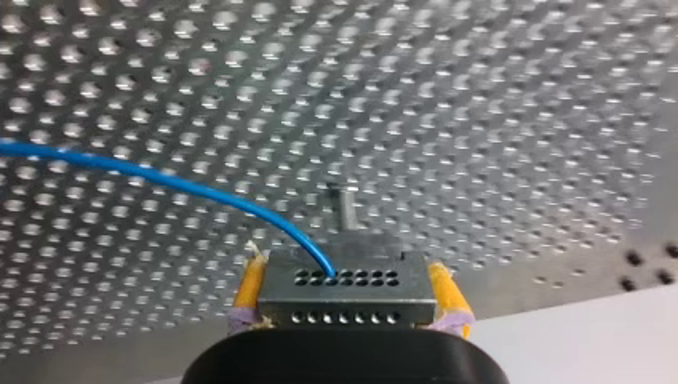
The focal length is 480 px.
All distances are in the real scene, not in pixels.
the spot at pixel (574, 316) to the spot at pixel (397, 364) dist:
38.9 centimeters.
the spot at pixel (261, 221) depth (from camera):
32.1 centimeters.
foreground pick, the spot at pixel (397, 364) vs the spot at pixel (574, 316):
The spot at pixel (397, 364).
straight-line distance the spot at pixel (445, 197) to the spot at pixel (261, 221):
12.4 centimeters.
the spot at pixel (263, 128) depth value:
28.0 centimeters.
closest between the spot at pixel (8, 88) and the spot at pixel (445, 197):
The spot at pixel (8, 88).
